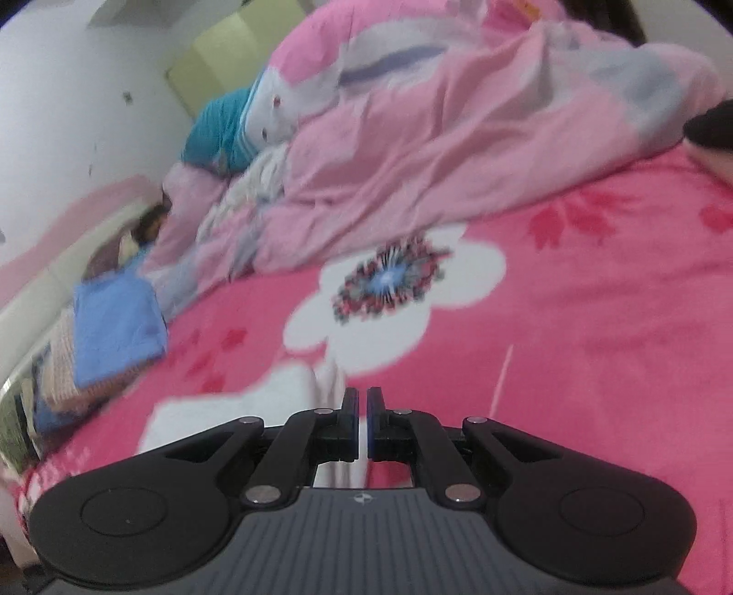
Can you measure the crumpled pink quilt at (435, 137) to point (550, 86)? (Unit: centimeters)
17.5 cm

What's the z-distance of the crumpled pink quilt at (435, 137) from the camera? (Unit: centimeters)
39.9 cm

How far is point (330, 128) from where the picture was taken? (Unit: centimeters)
49.5 cm

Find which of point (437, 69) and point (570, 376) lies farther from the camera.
point (437, 69)

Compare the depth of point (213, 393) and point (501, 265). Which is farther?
point (213, 393)

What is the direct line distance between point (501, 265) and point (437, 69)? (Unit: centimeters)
32.0 cm

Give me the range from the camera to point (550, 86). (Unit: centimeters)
31.1 cm

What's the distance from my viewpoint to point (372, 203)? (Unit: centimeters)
41.5 cm

